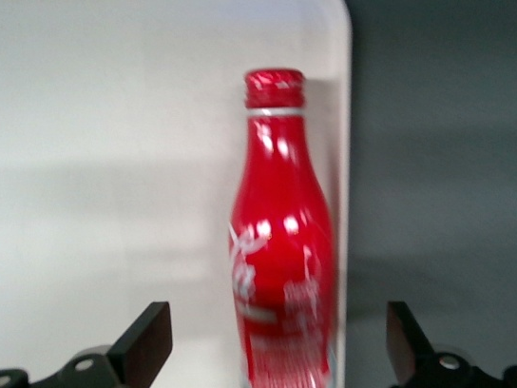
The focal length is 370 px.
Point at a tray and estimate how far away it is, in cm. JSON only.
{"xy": [114, 145], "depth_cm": 21.0}
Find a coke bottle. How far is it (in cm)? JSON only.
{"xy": [279, 259], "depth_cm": 16.8}
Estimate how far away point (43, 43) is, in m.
0.201
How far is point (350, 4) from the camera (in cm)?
19.7
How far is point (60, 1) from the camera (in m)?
0.197
